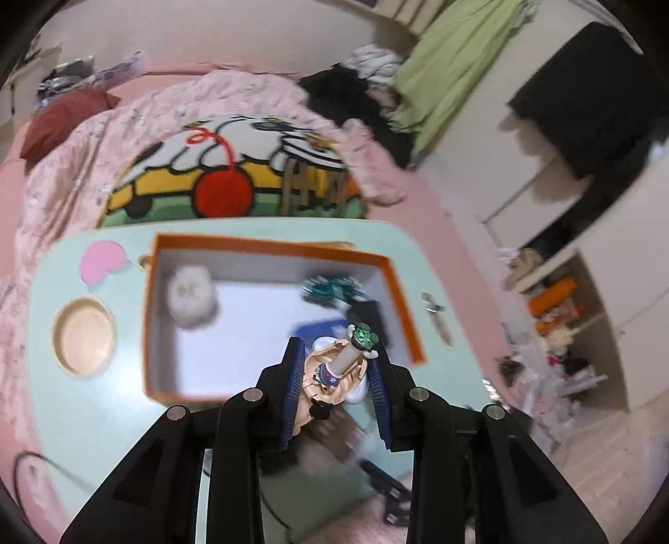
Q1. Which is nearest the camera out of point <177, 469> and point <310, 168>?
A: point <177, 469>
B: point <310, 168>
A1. A

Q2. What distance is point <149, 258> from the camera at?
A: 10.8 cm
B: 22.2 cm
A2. B

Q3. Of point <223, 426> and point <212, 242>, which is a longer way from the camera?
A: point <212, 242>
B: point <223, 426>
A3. A

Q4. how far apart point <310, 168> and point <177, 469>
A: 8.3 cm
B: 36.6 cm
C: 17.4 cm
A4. B

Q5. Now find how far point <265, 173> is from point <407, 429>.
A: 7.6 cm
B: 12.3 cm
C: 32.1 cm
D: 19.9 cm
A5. C

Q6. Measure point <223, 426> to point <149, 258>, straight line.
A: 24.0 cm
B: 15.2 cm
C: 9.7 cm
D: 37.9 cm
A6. A

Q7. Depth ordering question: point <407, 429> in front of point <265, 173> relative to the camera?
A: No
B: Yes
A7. B

